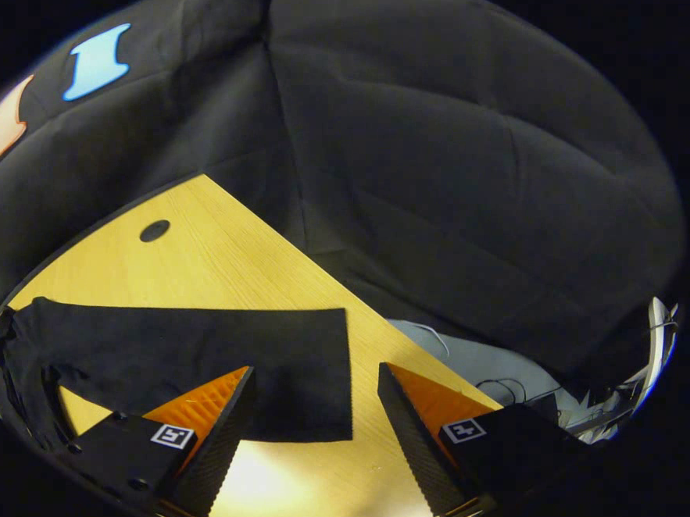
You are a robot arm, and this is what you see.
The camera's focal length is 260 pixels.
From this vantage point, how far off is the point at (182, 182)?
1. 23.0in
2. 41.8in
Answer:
1
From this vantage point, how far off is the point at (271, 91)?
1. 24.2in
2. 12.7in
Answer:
1
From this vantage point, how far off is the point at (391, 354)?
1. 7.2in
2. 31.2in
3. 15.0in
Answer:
1
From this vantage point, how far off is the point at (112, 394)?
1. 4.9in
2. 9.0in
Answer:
1
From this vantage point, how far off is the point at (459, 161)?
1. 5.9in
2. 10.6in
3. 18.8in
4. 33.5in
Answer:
3
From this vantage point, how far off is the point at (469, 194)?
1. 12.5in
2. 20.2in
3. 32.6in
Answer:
2
